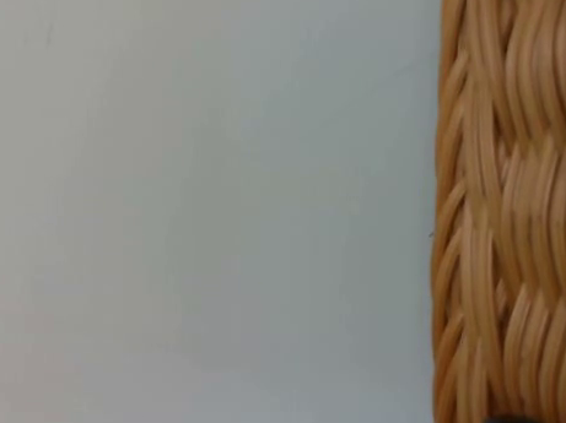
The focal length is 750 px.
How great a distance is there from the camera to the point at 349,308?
0.297m

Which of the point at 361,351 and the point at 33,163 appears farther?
the point at 361,351

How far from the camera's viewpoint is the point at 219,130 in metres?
0.274

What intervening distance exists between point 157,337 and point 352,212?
9.3 cm

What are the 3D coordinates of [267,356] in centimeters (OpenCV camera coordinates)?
(-0.6, 5.4, 28.0)

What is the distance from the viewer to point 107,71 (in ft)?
0.837

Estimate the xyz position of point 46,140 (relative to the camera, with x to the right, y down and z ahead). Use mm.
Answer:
(-76, -23, 245)

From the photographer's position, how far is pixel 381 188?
307 millimetres

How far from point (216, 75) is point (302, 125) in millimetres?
39

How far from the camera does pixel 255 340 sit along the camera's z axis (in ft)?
0.910

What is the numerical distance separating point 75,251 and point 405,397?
0.488 feet

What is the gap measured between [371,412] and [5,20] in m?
0.196

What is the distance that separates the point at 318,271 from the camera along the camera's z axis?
291 millimetres

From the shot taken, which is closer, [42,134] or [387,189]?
[42,134]

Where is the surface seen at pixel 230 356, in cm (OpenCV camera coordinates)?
(-1.9, 5.3, 27.2)

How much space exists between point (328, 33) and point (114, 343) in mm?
144

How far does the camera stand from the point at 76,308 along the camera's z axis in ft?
0.810

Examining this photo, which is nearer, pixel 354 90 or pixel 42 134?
pixel 42 134

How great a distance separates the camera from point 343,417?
0.966 ft

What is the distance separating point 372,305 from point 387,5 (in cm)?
12.3

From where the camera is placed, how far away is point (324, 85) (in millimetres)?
296
